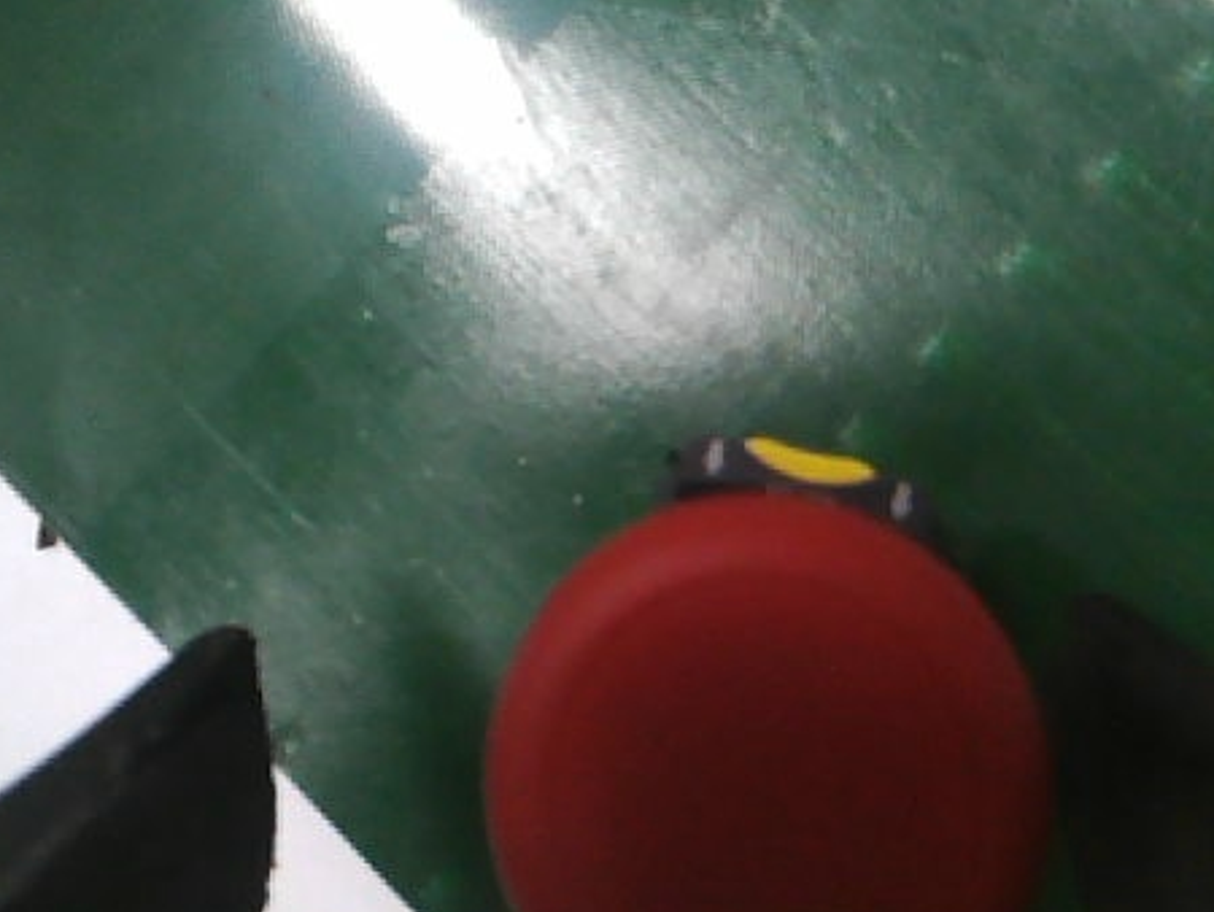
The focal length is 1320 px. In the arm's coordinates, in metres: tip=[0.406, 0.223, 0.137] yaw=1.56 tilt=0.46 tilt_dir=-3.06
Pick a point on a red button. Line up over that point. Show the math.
Red button: at (770, 756)
Spot straight below the gripper: (683, 719)
Offset right in the picture ≈ 0.007 m
Offset up in the picture ≈ -0.002 m
Picture right, in the arm's axes = (cos(yaw), sin(yaw)) = (cos(1.56), sin(1.56)) = (0.011, 1.000)
Picture up, in the arm's axes = (-sin(yaw), cos(yaw)) = (-1.000, 0.011)
Move = offset right × picture right + offset up × picture up = 0.007 × (0.011, 1.000) + (-0.002) × (-1.000, 0.011) = (0.002, 0.007) m
Goal = tip + move = (0.406, 0.223) + (0.002, 0.007) = (0.408, 0.230) m
Length of the move = √(0.002² + 0.007²) = 0.007 m
Already lined up (within 0.02 m)? 0.007 < 0.02, so yes
